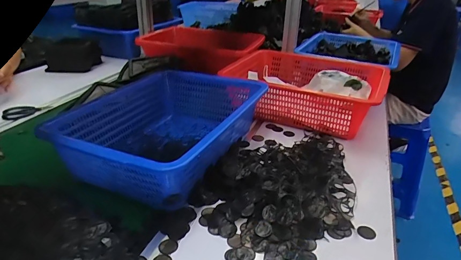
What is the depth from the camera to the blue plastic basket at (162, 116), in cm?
68.9
